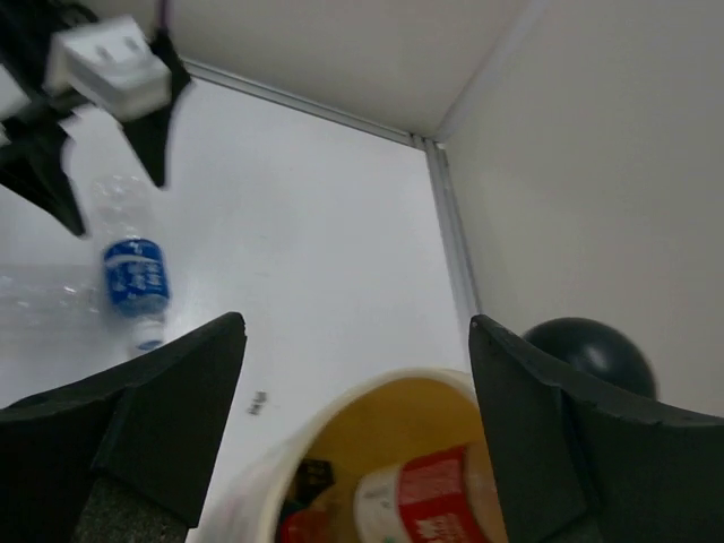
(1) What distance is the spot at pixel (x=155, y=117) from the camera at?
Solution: 36.3 cm.
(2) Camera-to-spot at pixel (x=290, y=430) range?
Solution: 50.6 cm.
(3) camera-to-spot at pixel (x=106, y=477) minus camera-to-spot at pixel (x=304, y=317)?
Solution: -51.8 cm.
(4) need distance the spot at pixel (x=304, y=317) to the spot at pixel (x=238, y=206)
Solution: 19.3 cm.
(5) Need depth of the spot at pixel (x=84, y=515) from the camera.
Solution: 7.1 cm.
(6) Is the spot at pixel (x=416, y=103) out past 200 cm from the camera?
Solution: No.
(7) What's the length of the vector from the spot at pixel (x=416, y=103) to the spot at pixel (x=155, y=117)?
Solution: 66.6 cm.
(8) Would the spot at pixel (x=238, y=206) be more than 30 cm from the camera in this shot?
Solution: Yes.
